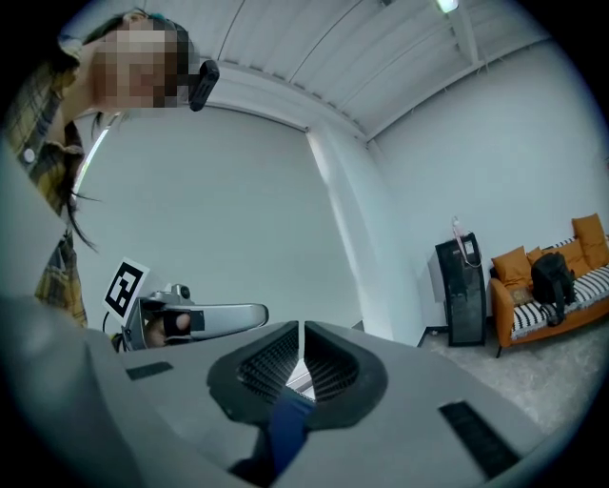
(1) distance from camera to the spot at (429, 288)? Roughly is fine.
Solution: 126cm
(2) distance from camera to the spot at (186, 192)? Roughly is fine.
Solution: 58cm
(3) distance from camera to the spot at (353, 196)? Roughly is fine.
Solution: 100cm
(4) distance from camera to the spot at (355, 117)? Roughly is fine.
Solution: 141cm
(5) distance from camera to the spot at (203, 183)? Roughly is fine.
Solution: 64cm
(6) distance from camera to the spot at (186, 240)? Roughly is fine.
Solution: 53cm
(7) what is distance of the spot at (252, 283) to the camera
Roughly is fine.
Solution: 64cm
